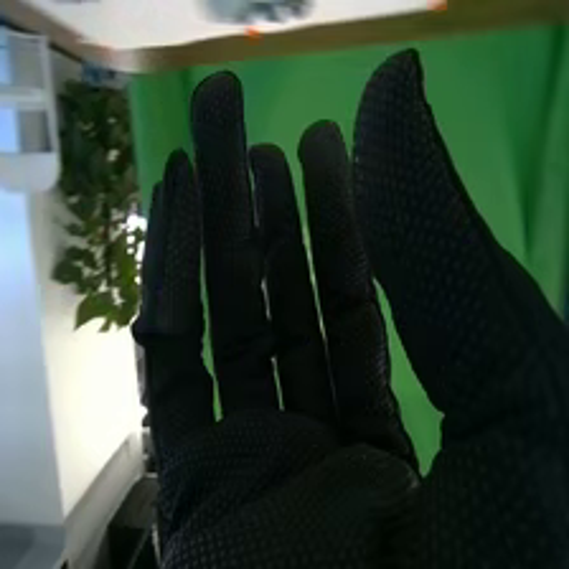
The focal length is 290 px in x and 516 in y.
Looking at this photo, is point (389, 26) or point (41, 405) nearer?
point (389, 26)

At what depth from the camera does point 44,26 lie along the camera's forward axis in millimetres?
220

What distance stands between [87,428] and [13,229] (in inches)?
52.75

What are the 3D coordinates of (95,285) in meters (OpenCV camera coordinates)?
(-1.879, 0.018, 2.788)

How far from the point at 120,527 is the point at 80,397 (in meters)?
1.15

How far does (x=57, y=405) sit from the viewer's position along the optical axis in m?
2.73

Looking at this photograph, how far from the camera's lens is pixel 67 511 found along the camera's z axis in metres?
2.88

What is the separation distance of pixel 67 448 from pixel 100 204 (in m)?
1.44

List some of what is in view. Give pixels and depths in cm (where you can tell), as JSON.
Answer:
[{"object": "lit green cloth", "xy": [509, 166]}, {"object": "flower", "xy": [260, 11]}, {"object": "leaves", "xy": [95, 255], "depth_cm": 274.5}]

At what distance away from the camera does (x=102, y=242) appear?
276.9 cm

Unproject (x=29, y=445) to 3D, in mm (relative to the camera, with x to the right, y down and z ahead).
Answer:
(-2417, 861, 2667)

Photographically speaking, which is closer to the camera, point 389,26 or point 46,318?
point 389,26

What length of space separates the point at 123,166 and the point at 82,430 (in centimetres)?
165.4

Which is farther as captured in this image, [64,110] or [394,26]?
[64,110]

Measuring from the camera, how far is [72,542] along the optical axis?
296.0 cm

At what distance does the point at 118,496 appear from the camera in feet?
11.93

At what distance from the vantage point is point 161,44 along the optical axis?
258 mm

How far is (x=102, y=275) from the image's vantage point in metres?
2.80
